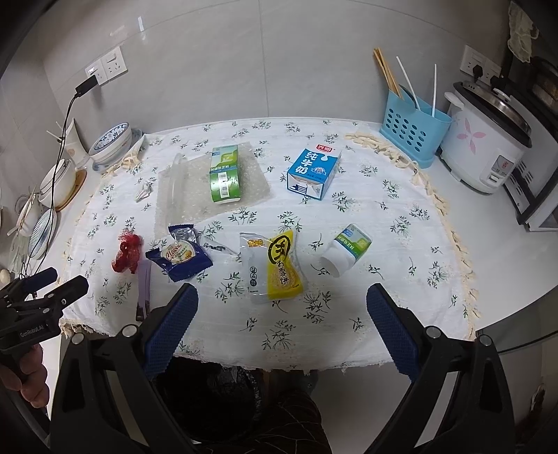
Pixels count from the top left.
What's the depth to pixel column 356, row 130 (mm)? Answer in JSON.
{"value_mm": 485}
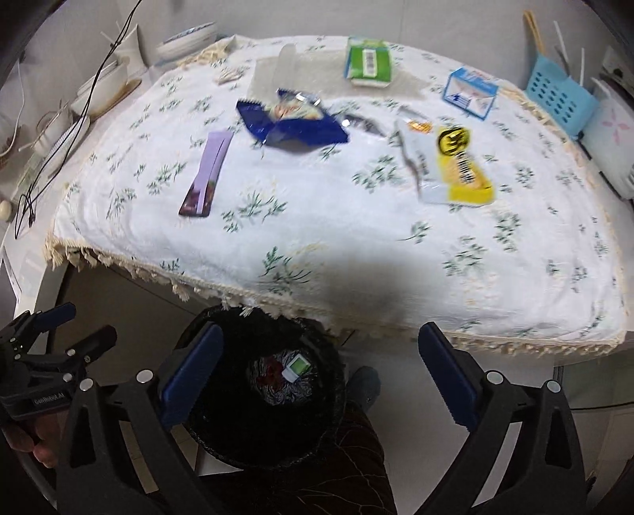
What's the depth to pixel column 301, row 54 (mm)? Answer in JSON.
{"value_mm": 315}
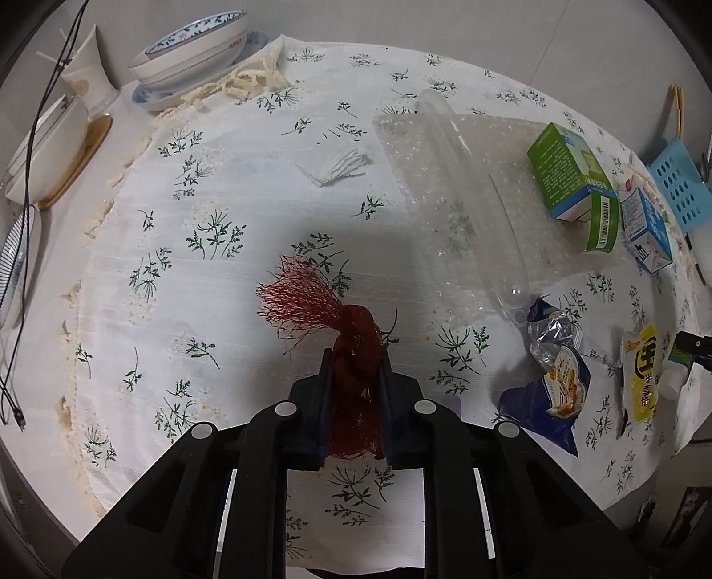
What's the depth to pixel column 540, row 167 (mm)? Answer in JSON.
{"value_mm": 183}
